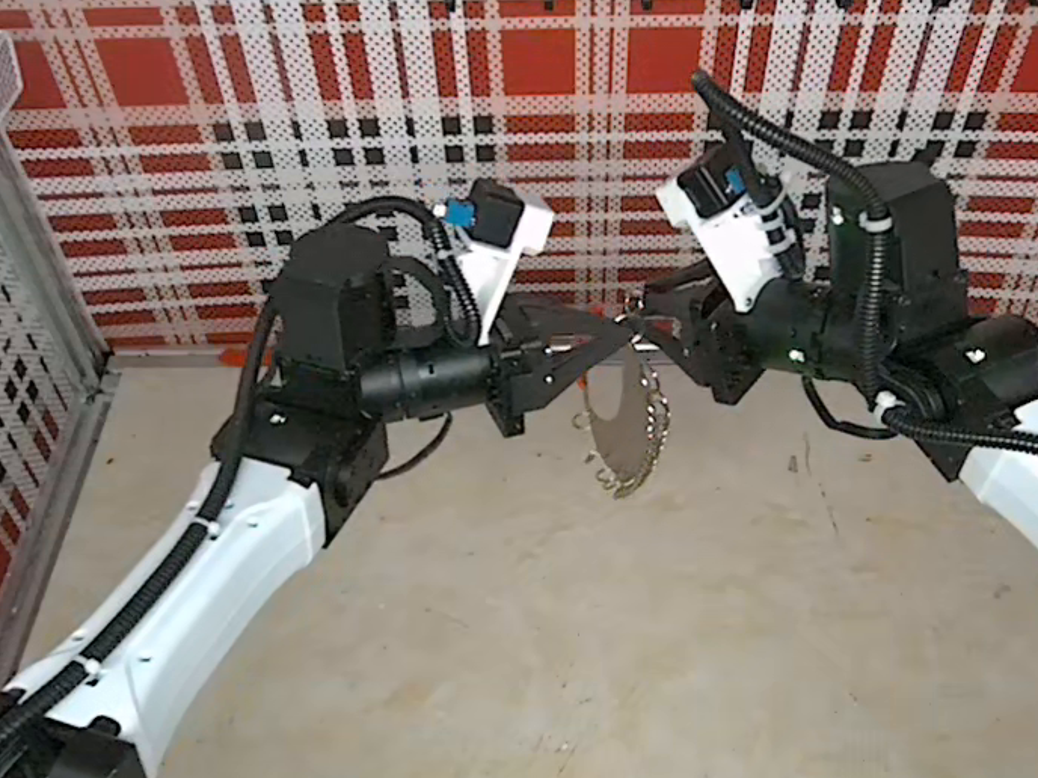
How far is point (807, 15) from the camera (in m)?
0.989
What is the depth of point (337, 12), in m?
0.980
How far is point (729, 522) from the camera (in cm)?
110.2
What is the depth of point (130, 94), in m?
1.044
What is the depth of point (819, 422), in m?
0.697
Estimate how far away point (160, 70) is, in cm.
102.0
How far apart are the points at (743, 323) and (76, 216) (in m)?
0.794
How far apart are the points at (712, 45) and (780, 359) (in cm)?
46.9
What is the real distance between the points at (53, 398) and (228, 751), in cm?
51.9
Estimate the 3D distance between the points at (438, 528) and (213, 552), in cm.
56.3
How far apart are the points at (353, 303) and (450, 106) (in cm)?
50.7
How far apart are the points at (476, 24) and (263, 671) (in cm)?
61.2
